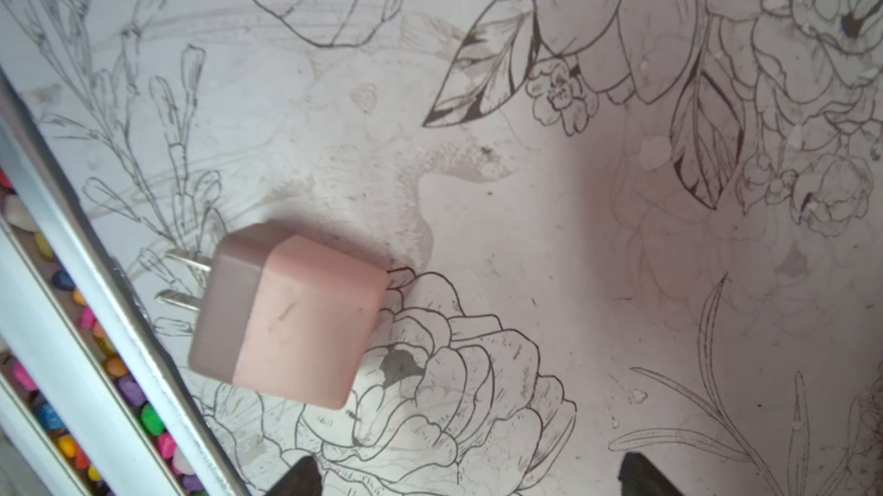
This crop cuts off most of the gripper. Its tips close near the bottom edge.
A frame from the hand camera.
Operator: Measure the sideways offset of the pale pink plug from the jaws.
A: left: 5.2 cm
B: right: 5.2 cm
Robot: A
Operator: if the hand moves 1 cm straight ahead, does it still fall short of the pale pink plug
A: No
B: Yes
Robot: B
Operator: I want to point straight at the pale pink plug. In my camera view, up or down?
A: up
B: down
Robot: A
